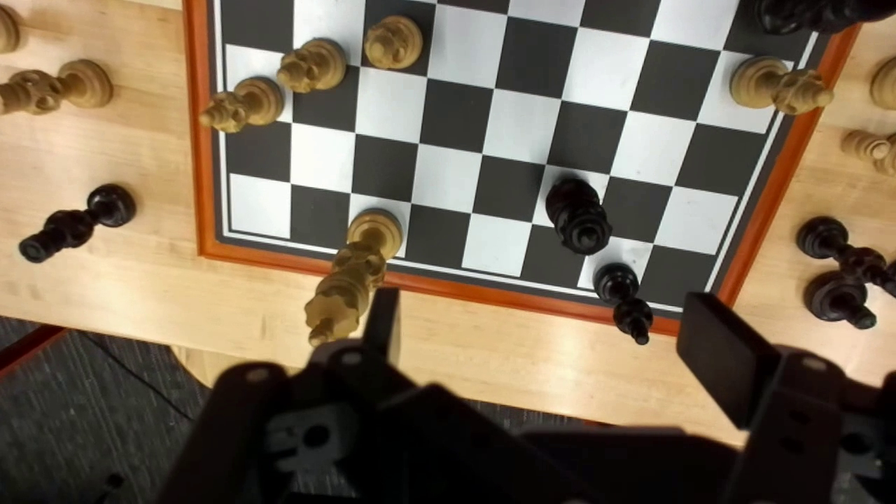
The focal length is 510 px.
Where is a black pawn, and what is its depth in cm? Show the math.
Pixel: (66, 232)
Endpoints: (69, 210), (85, 242)
Apparent span = √((85 - 69)² + (242 - 210)²) = 36 px
Real span ≈ 2.2 cm
Depth = focal length × real span / apparent span = 510 × 2.2 / 36 = 31.2 cm
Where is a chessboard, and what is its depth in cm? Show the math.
Pixel: (558, 88)
Endpoints: (195, 166), (795, 166)
Apparent span = 795 - 195 = 600 px
Real span ≈ 38.2 cm
Depth = focal length × real span / apparent span = 510 × 38.2 / 600 = 32.5 cm
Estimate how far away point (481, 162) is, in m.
0.322
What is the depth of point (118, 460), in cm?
180.2
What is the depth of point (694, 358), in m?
0.151
